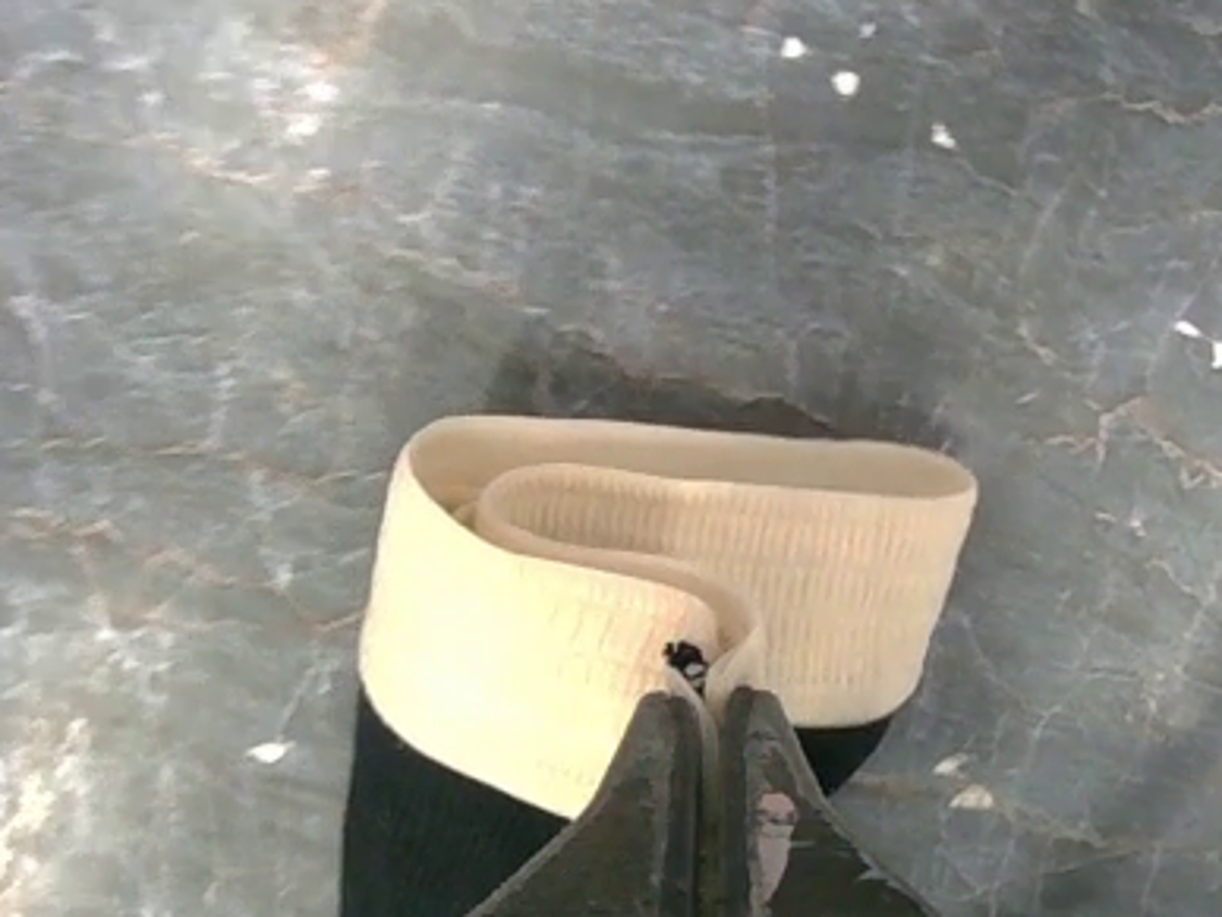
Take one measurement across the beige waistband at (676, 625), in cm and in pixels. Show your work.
Real span ≈ 7.3 cm
Endpoints: (370, 601), (928, 645)
Span in the image = √((928 − 370)² + (645 − 601)²) = 560 px
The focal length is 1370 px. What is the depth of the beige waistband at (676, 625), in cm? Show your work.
Distance = focal length × real span / span in the image = 1370 × 7.3 / 560 = 17.9 cm
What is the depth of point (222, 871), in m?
0.224
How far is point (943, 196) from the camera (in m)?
0.169
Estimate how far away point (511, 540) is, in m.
0.165
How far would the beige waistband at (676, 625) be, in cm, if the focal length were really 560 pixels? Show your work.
Distance = focal length × real span / span in the image = 560 × 7.3 / 560 = 7.3 cm
